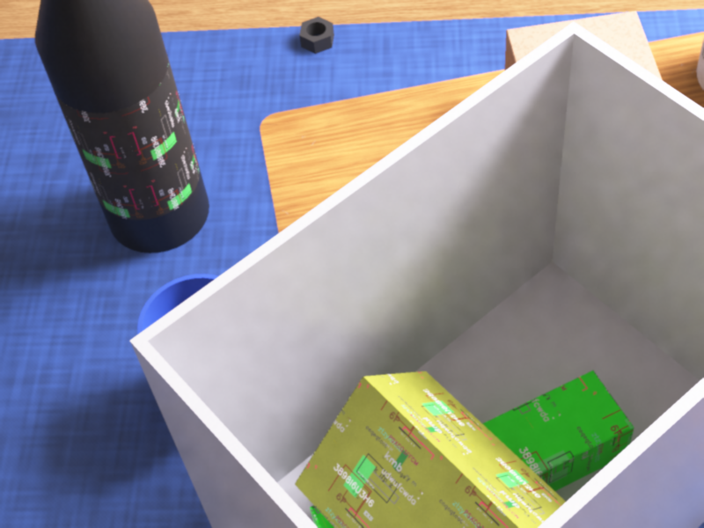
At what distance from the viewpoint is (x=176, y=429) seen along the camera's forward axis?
0.618m

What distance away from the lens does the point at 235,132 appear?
934 millimetres

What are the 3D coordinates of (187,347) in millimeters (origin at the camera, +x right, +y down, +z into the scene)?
(-81, 41, 591)

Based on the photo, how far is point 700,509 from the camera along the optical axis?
2.257ft

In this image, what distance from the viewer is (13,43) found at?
1.012 meters

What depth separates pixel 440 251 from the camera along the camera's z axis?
2.333 ft

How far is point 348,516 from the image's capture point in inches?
26.70

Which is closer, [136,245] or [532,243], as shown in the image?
[532,243]

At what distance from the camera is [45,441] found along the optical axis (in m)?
0.790

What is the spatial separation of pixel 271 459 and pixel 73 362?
0.178 m

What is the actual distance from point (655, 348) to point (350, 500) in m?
0.242

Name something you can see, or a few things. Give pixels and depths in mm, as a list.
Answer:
- nut (314, 29): 984 mm

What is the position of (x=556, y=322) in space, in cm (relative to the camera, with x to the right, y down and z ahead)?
(13.7, 3.9, 80.6)

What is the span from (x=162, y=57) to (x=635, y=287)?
0.334 meters

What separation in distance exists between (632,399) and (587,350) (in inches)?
1.75

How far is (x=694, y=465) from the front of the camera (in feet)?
1.973

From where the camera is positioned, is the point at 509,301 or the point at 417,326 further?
the point at 509,301

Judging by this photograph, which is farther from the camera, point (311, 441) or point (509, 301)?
point (509, 301)
